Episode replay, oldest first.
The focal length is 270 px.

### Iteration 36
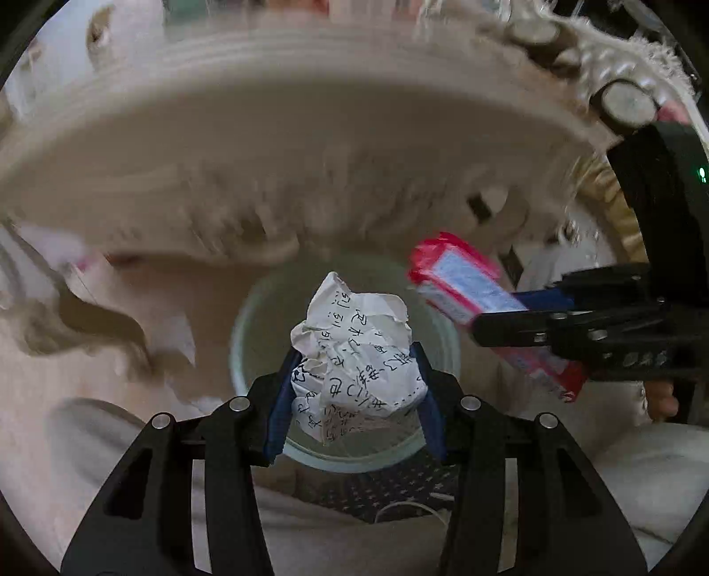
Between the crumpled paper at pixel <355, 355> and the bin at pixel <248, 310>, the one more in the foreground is the crumpled paper.
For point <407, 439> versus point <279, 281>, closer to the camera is point <407, 439>.

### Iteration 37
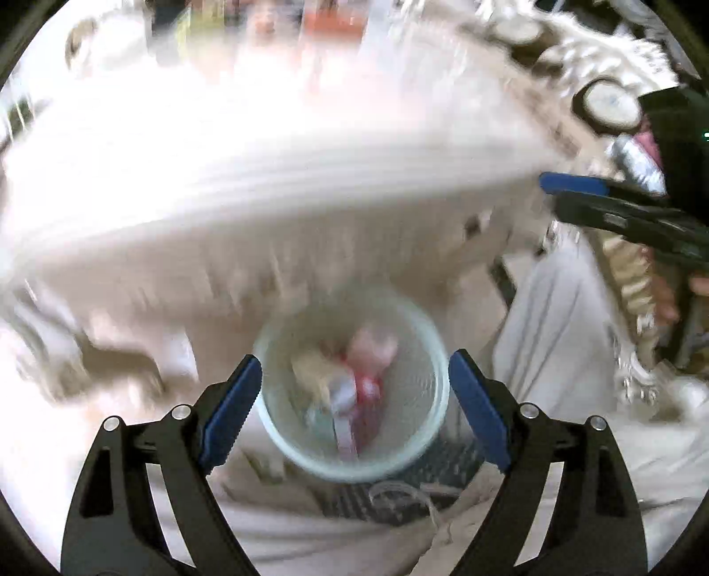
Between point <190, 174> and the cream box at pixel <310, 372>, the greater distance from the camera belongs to the cream box at pixel <310, 372>.

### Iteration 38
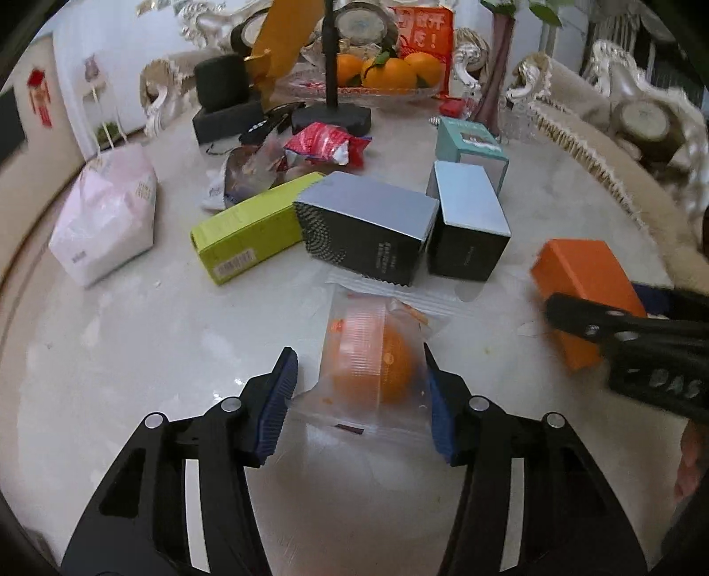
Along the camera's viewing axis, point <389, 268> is 5.6 inches out.
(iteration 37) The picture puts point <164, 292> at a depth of 7.9 inches.
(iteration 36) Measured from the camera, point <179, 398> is 16.1 inches away.
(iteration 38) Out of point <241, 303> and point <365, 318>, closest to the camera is point <365, 318>.
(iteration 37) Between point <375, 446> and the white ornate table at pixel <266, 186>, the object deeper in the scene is point <375, 446>.
